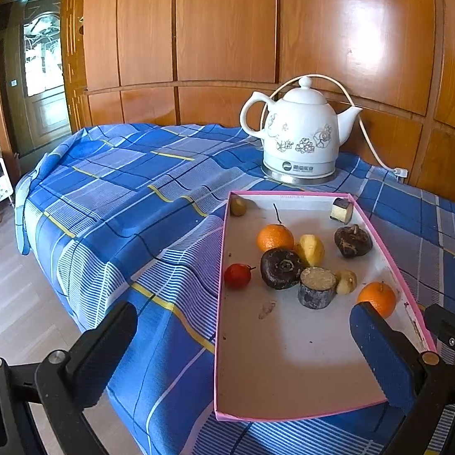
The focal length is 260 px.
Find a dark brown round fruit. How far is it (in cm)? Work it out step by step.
Location: (283, 266)
Edge pixels: (261, 273), (302, 262)
Size in pixels = √((302 - 261)² + (273 - 262)²) = 42 px
True size ≈ 4.3 cm
Distance = focal length · true size / size in pixels = 260 · 4.3 / 42 = 26.6 cm
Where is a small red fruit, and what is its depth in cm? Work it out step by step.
Location: (239, 274)
Edge pixels: (232, 289), (242, 263)
Size in pixels = √((242 - 232)² + (289 - 263)²) = 28 px
True size ≈ 2.8 cm
Distance = focal length · true size / size in pixels = 260 · 2.8 / 28 = 26.0 cm
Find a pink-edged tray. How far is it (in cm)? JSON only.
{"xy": [292, 362], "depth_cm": 19.1}
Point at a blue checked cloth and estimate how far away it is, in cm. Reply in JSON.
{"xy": [121, 213], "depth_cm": 36.0}
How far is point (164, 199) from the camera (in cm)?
40.6
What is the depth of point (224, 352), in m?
0.199
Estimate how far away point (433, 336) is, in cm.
19.4
